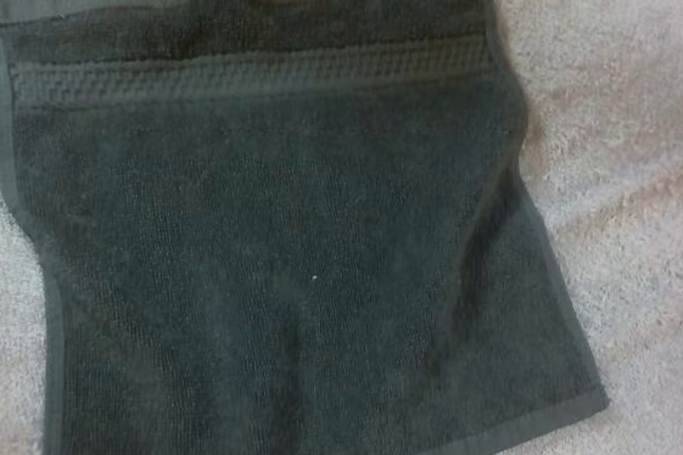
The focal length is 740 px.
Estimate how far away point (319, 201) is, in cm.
37.5
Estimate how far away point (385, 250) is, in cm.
37.5
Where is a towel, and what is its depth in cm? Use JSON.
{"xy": [285, 280], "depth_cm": 36.1}
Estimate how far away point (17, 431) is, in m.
0.321
